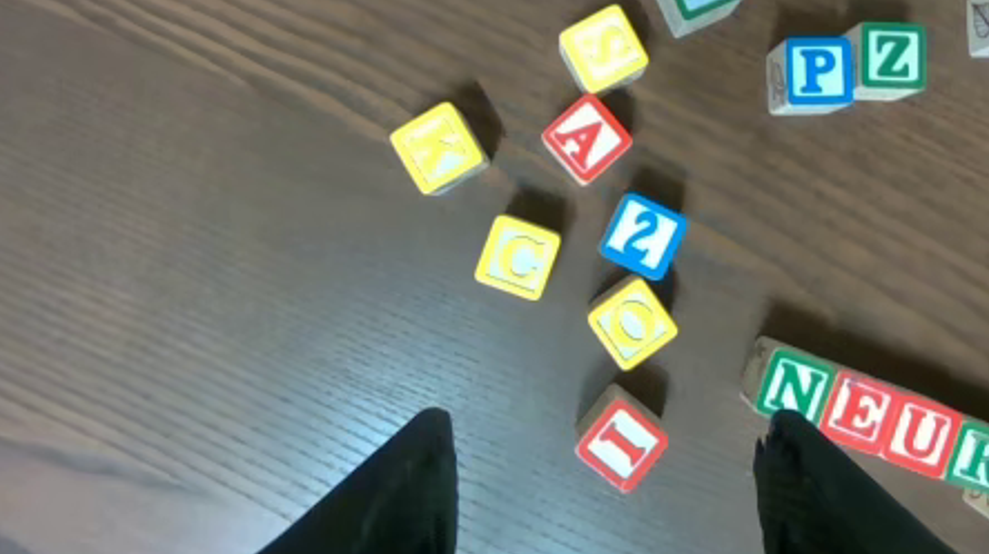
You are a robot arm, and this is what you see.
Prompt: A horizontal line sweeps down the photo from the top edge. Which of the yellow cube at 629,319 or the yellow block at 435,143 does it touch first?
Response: the yellow block

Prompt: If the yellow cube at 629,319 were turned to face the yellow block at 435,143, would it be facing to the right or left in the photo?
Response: left

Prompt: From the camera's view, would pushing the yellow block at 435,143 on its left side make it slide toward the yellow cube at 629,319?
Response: yes

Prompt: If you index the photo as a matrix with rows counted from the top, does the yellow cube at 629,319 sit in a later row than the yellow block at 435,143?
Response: yes

